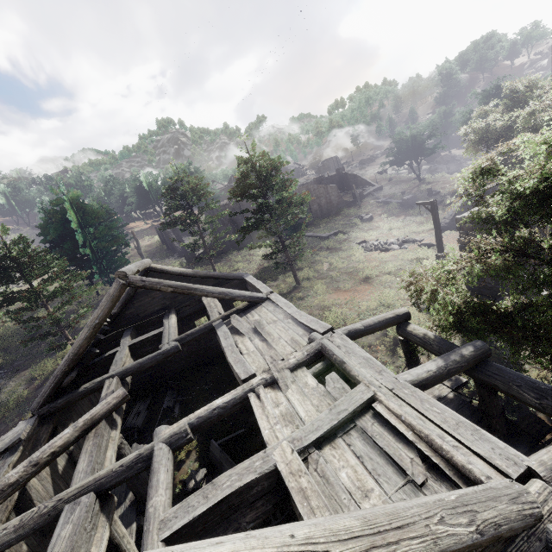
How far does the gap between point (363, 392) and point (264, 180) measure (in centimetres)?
1615

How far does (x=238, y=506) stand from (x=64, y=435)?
5208 mm

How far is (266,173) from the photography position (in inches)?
766

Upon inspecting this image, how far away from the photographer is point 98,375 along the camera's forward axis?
37.9ft

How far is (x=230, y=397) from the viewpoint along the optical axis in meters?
6.53

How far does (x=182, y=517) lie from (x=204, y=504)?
1.20 feet

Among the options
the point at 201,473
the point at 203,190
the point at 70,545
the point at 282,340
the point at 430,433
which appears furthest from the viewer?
the point at 203,190

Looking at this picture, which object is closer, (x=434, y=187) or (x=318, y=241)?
(x=318, y=241)

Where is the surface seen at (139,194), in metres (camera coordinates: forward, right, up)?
(67.38, -33.37, 19.90)

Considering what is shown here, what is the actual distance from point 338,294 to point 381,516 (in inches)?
679

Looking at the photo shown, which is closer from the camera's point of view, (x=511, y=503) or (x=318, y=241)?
(x=511, y=503)

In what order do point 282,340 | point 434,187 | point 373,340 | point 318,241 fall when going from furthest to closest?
1. point 434,187
2. point 318,241
3. point 373,340
4. point 282,340

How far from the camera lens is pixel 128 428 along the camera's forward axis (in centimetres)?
1240

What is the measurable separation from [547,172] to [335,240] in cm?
2555

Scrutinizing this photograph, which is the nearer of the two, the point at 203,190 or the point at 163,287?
the point at 163,287

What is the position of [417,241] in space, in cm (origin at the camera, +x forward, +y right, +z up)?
(2531, 1293, 320)

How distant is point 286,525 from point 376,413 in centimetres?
349

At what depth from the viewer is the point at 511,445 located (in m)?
6.44

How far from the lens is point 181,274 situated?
1459cm

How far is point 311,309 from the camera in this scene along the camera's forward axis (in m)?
18.0

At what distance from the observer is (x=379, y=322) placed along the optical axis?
777 centimetres

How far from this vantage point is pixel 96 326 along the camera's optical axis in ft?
30.6

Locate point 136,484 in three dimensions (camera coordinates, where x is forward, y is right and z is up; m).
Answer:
(8.03, -4.05, -6.06)
